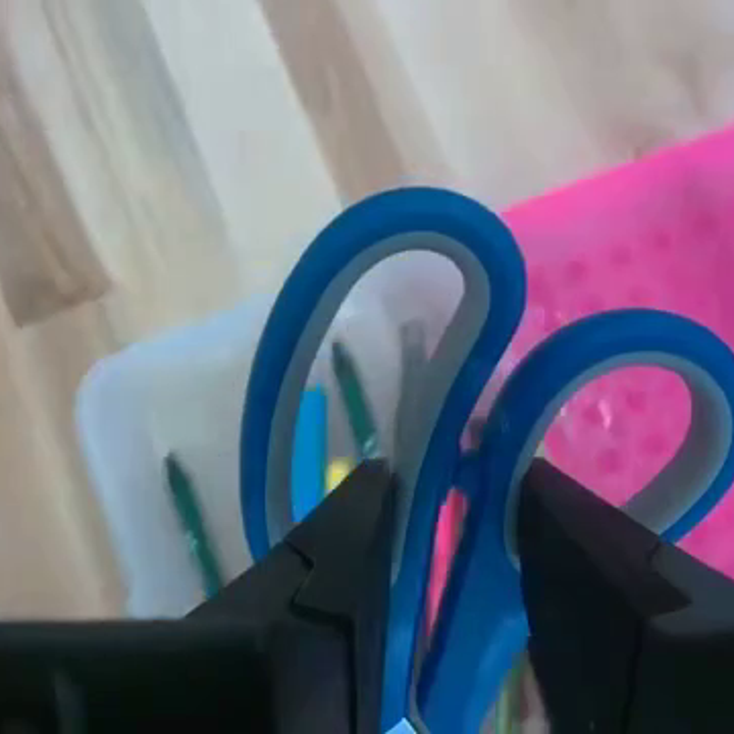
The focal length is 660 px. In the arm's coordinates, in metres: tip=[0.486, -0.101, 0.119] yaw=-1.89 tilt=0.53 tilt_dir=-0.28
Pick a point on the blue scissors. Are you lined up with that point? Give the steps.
Blue scissors: pixel (494, 439)
Spot straight below the gripper: (445, 483)
Offset right in the picture ≈ 0.006 m
Offset up in the picture ≈ 0.006 m
Picture right, in the arm's axes = (cos(yaw), sin(yaw)) = (cos(-1.89), sin(-1.89)) = (-0.314, -0.949)
Picture up, in the arm's axes = (-sin(yaw), cos(yaw)) = (0.949, -0.314)
Move = offset right × picture right + offset up × picture up = 0.006 × (-0.314, -0.949) + 0.006 × (0.949, -0.314) = (0.004, -0.008) m
New position = tip + move = (0.486, -0.101) + (0.004, -0.008) = (0.490, -0.109) m
Distance to move = √(0.004² + (-0.008)²) = 0.009 m
Lined up (within 0.02 m)? 0.009 < 0.02, so yes
